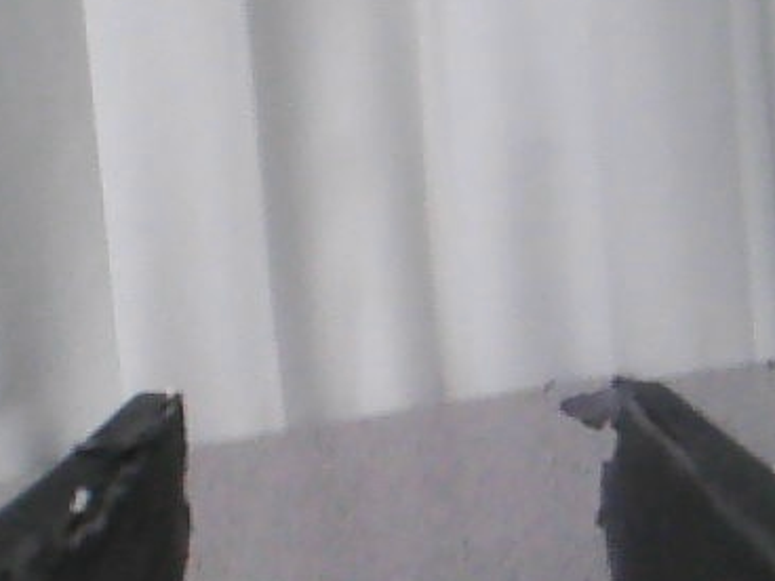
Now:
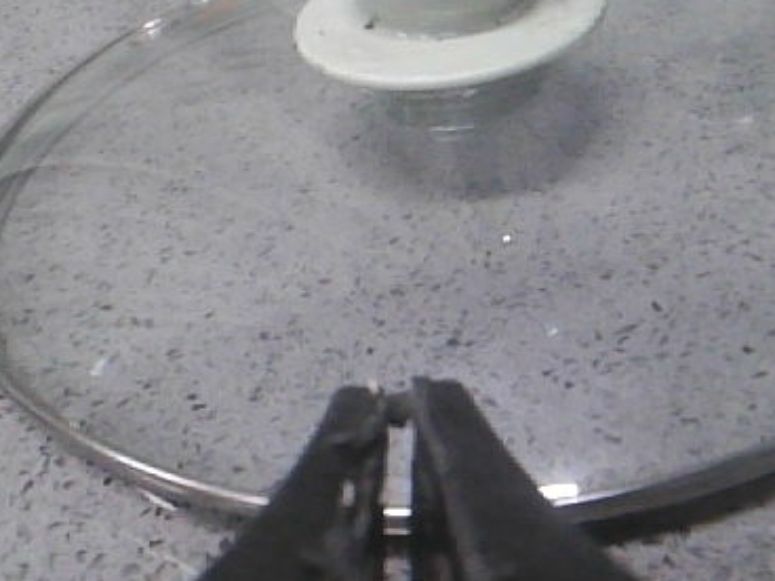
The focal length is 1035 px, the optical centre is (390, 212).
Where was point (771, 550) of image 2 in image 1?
out of view
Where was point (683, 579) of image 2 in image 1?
out of view
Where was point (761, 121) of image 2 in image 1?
out of view
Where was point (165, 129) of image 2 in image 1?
out of view
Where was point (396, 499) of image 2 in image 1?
moved
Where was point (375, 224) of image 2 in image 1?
out of view
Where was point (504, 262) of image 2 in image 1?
out of view
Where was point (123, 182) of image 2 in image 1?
out of view
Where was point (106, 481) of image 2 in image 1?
out of view
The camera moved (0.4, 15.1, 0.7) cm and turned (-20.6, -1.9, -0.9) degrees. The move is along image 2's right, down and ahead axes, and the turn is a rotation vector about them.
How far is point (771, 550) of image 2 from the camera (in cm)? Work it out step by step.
In image 1: out of view, so can't triangulate
Depth ≈ 15.2 cm
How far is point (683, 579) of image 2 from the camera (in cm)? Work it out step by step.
In image 1: out of view, so can't triangulate
Depth ≈ 15.0 cm
